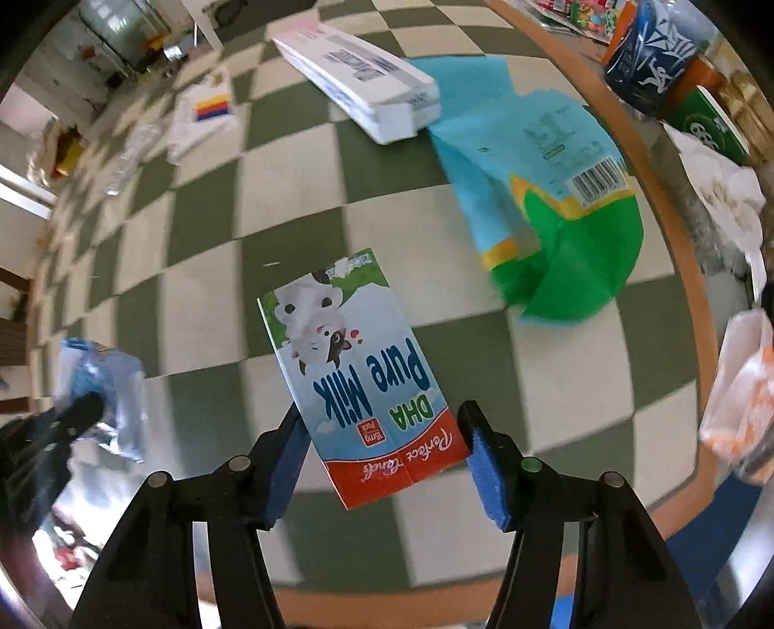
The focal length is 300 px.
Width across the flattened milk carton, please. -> 50mm.
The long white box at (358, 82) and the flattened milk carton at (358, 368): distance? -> 178mm.
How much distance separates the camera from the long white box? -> 143mm.
